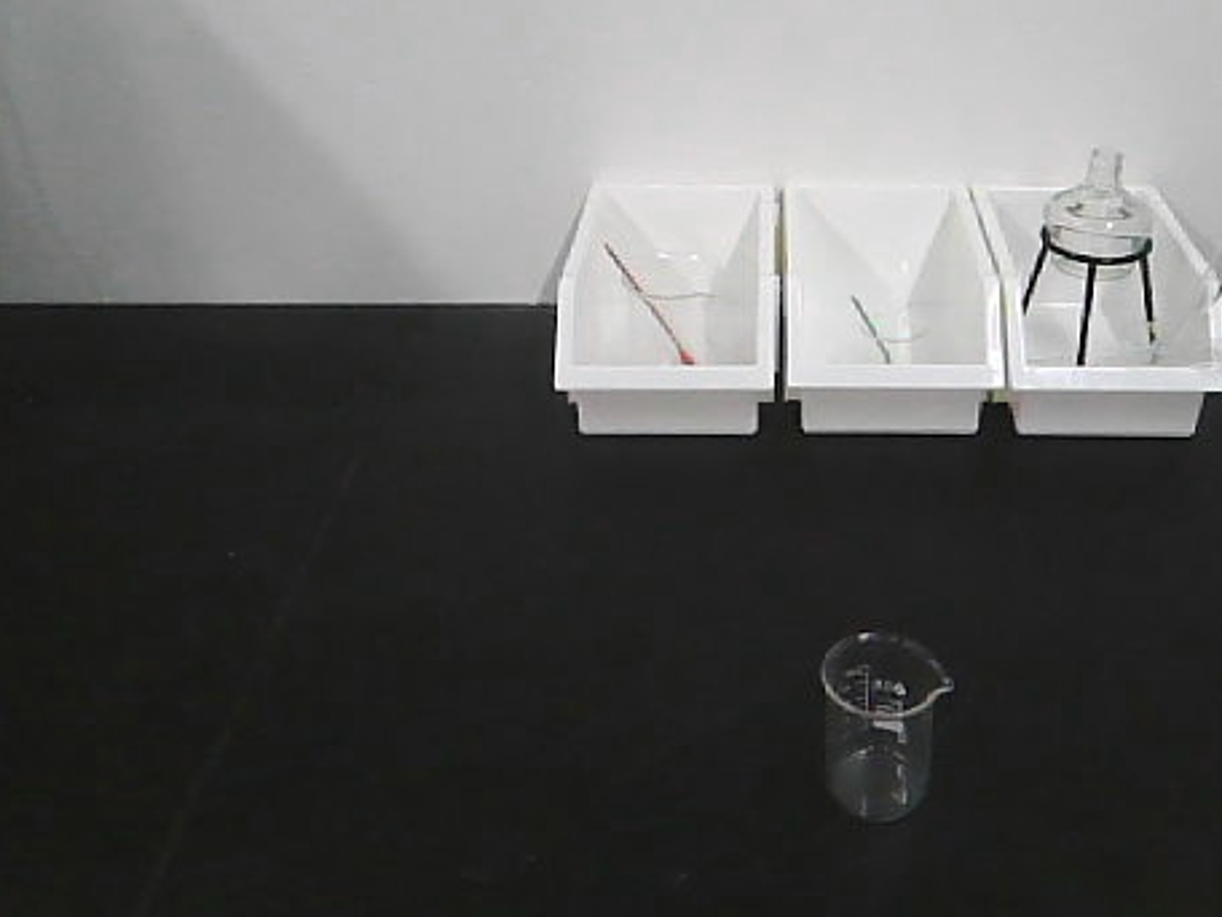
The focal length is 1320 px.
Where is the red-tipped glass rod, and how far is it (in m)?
(682, 349), 1.063 m
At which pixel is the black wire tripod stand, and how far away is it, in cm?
(1140, 256), 104.5 cm
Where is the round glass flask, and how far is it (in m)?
(1100, 231), 0.967 m
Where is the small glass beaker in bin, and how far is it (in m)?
(679, 277), 1.114 m
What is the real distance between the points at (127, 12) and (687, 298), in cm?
50.3
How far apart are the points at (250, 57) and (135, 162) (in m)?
0.140
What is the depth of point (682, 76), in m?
1.071
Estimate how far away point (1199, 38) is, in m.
1.063
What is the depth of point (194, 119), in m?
1.092
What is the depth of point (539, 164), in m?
1.099
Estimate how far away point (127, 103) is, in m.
1.085
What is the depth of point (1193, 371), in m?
0.931
